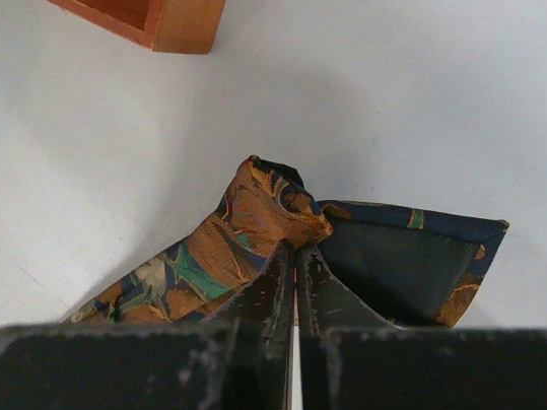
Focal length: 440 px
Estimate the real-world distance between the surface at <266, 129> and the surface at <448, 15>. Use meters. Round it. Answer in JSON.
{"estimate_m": 0.10}

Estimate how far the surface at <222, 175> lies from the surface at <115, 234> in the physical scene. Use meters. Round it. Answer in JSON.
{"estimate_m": 0.10}

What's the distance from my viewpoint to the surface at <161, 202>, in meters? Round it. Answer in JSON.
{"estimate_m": 0.28}

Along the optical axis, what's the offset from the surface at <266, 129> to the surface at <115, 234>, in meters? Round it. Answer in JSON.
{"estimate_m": 0.07}

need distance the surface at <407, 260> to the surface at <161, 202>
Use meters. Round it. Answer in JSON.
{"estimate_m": 0.18}

